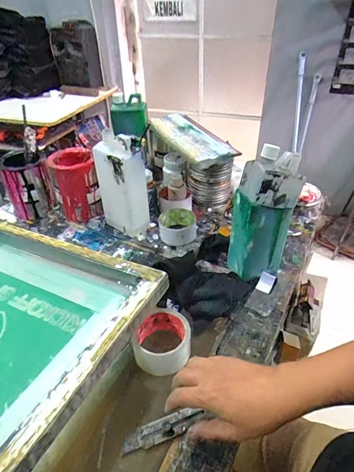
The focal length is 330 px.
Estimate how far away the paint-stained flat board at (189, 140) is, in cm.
79.7
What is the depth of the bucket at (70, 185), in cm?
79.3
